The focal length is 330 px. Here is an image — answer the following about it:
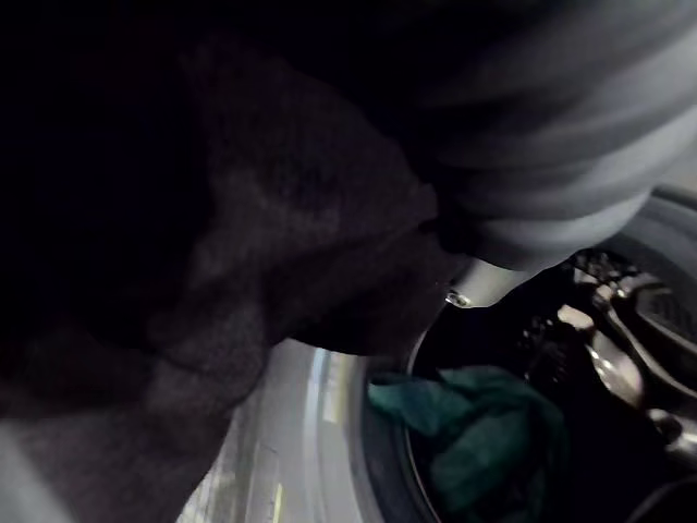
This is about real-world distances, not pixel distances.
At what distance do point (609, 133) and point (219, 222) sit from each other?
79mm

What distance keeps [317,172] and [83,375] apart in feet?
0.210

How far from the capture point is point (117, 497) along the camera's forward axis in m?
0.069

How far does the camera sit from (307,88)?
0.209 feet

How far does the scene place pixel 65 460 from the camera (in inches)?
2.44

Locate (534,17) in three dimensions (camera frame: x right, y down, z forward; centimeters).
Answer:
(2.6, -3.7, 4.8)

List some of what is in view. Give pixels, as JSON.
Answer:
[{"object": "teal garment", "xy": [478, 437]}]

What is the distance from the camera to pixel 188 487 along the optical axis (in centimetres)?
8.1

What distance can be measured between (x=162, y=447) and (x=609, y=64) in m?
0.112

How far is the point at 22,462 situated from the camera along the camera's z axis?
0.181ft

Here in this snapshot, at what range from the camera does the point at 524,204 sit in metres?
0.076

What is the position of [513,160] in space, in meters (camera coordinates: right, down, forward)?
(0.032, -0.023, 0.068)

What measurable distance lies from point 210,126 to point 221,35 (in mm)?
16

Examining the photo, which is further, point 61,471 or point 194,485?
point 194,485

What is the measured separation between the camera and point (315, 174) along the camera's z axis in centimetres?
6.9

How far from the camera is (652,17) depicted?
0.147 ft
